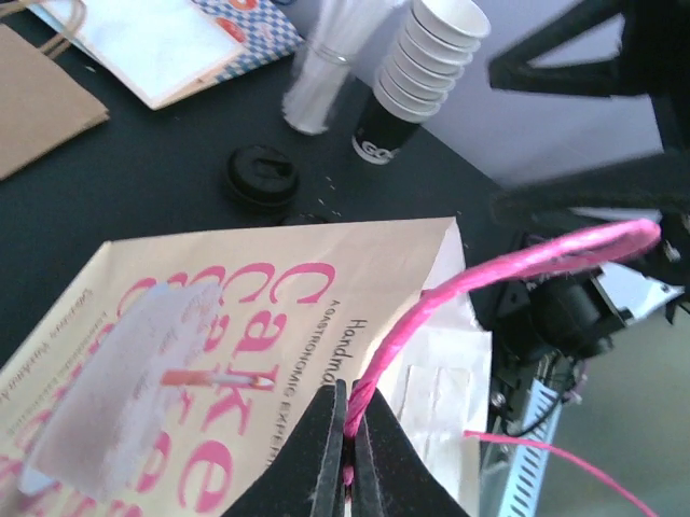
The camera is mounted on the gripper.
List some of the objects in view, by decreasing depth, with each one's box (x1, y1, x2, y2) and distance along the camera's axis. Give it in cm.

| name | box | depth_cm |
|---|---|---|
| blue patterned paper bag | [192, 0, 302, 82] | 60.3 |
| white paper bag | [29, 0, 245, 109] | 50.1 |
| clear cup of straws | [282, 39, 355, 136] | 50.0 |
| black round lid | [279, 213, 331, 226] | 47.7 |
| black round lid | [224, 145, 300, 211] | 46.9 |
| paper cup stack | [353, 0, 491, 165] | 44.3 |
| brown kraft paper bag | [0, 0, 109, 180] | 42.4 |

